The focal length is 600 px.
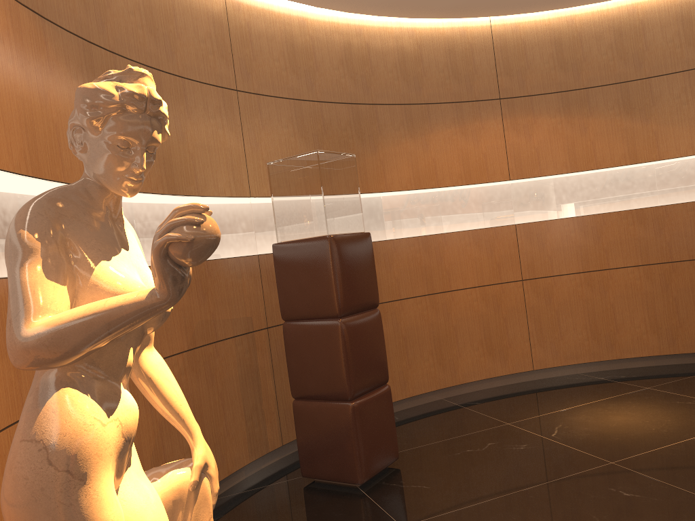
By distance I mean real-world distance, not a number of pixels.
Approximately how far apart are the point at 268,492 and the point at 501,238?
3065 millimetres

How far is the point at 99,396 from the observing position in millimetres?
1161

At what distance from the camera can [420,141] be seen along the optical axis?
17.3 ft

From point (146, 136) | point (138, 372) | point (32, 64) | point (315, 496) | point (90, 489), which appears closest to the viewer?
point (90, 489)

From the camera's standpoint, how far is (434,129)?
5.31 m

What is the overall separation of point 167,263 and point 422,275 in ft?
14.1

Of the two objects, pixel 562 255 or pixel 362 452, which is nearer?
pixel 362 452

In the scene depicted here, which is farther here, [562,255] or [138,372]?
[562,255]

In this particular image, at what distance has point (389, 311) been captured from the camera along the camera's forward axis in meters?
5.04

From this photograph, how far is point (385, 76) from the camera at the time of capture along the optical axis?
514cm

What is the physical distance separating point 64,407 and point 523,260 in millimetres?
4879

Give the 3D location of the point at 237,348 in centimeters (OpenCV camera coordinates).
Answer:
(-72, 57, 393)

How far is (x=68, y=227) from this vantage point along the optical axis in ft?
3.93

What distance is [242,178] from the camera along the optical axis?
4134 mm

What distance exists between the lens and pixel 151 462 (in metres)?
3.10

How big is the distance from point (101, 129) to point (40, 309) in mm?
398

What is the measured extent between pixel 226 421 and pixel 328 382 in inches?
29.1

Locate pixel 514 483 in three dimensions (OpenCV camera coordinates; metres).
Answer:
(0.93, 1.23, 3.33)

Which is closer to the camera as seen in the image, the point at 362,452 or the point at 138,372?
the point at 138,372

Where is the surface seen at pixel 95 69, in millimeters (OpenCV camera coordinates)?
(-1274, -965, 3041)

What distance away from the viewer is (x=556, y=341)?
5.52 meters

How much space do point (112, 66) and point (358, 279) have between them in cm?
179

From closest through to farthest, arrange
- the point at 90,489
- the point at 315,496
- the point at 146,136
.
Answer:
the point at 90,489 → the point at 146,136 → the point at 315,496
